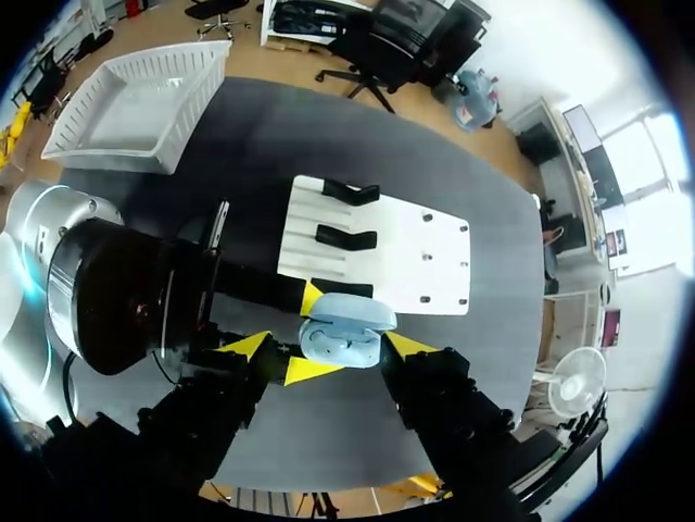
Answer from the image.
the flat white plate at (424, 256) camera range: 315 millimeters
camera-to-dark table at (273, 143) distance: 292 millimeters
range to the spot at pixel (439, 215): 336 millimeters
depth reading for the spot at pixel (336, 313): 113 millimeters
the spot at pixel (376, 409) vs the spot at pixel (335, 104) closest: The spot at pixel (376, 409)
